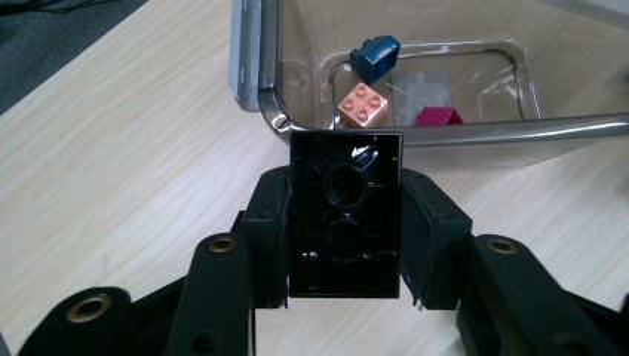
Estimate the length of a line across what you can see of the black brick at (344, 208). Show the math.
Physical span ≈ 4.8 cm
Edges: (342, 297), (347, 134)
Apparent span = sqrt((347 - 342)^2 + (297 - 134)^2) = 163 px
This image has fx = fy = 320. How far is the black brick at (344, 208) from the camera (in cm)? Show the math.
Depth = focal length * physical span / apparent span = 320 * 4.8 / 163 = 9.4 cm
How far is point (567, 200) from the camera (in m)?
0.263
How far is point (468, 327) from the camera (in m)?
0.068
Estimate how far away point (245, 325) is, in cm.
5.0
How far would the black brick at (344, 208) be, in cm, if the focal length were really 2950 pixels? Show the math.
Depth = focal length * physical span / apparent span = 2950 * 4.8 / 163 = 86.9 cm
